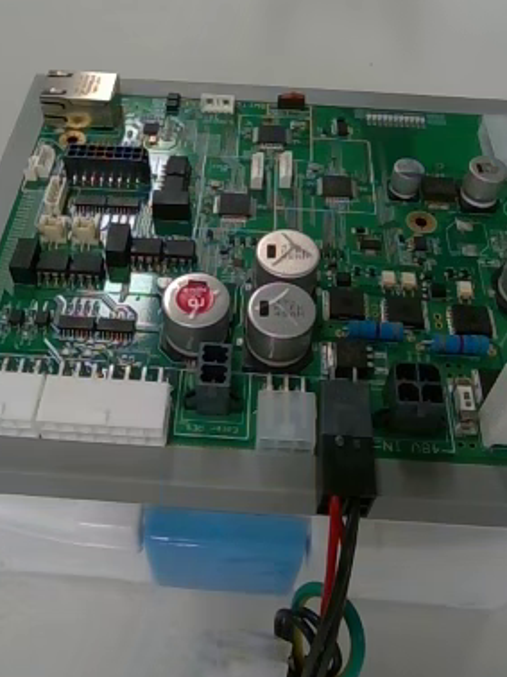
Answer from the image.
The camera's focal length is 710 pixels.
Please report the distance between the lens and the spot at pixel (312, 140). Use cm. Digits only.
24.6
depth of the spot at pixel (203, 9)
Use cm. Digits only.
58.0
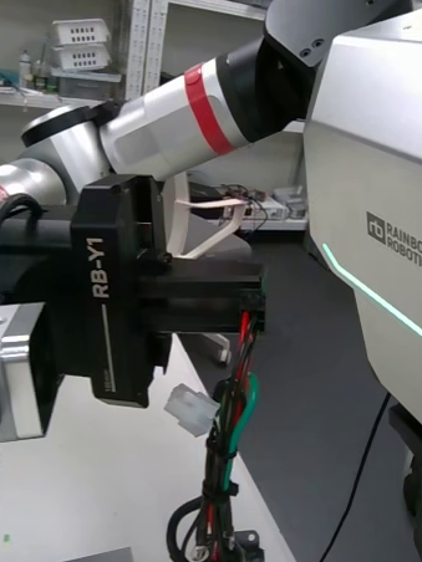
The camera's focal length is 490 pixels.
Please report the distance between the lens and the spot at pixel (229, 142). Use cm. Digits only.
46.8
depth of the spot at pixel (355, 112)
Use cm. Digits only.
27.7
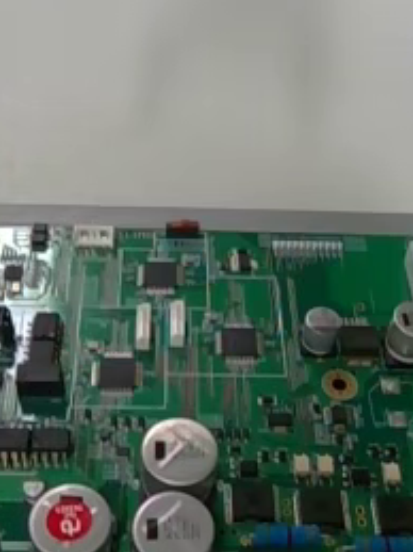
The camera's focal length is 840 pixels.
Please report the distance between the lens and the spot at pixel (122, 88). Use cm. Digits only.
58.3
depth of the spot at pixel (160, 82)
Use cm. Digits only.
59.0
